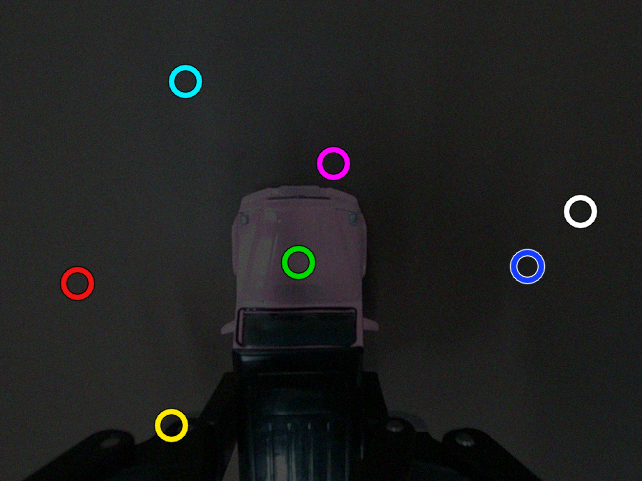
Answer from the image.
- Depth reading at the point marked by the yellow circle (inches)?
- ~4.6 in.
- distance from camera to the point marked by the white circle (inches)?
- ~6.4 in.
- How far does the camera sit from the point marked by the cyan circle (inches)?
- ~5.9 in.
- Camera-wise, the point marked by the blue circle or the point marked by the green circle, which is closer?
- The point marked by the green circle.
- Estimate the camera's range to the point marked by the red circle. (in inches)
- ~6.5 in.
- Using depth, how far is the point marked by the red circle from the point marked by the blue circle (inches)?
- ~7.6 in.
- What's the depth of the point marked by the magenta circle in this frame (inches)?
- ~6.2 in.
